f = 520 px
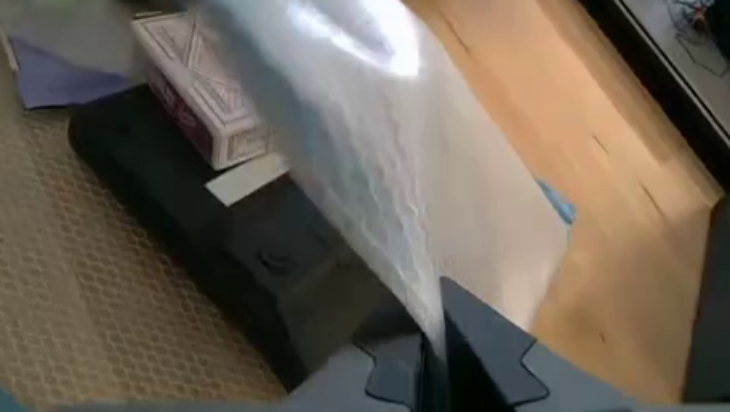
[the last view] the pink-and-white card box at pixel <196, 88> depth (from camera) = 0.164 m
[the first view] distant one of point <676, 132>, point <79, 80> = point <676, 132>
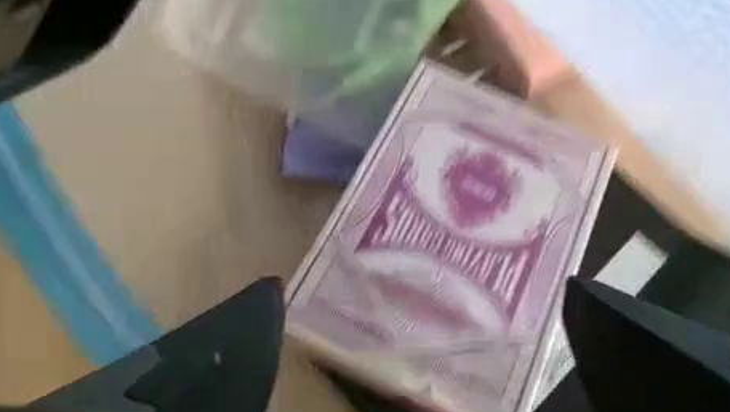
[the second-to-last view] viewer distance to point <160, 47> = 0.158 m
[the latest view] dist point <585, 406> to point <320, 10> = 0.165 m
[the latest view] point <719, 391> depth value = 0.063 m
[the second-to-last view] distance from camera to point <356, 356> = 0.069 m
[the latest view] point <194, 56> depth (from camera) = 0.179 m
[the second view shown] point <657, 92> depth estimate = 0.204 m
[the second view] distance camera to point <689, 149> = 0.199 m
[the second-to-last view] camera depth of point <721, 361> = 0.253 m
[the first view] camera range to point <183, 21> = 0.165 m
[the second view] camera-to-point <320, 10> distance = 0.191 m
